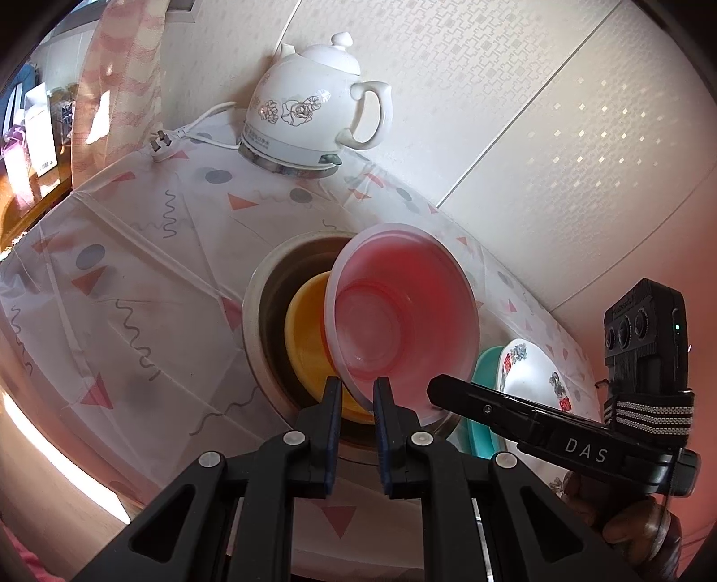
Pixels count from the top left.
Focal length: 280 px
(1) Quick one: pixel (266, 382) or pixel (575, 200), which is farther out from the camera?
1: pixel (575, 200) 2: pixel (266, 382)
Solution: 1: pixel (575, 200)
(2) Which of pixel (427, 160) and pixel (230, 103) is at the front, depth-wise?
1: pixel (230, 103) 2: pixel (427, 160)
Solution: 1: pixel (230, 103)
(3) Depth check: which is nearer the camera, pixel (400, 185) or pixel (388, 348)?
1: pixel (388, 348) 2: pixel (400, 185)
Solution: 1: pixel (388, 348)
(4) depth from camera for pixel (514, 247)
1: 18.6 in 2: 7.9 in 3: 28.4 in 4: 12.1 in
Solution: 1: 18.6 in
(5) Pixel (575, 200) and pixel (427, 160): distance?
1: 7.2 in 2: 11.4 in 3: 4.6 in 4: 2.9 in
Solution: 2: 11.4 in
